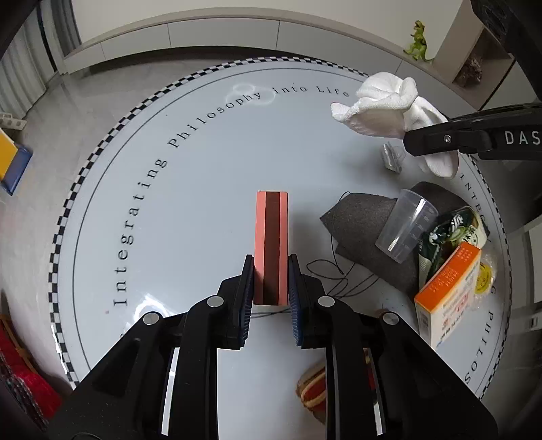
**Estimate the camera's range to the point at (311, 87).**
About 279 millimetres.

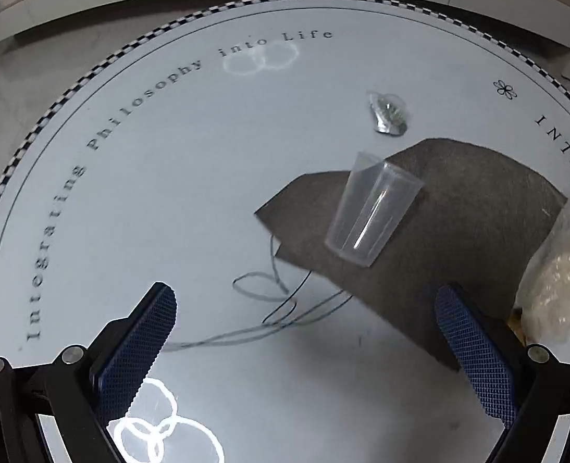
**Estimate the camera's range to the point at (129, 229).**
About 217 millimetres.

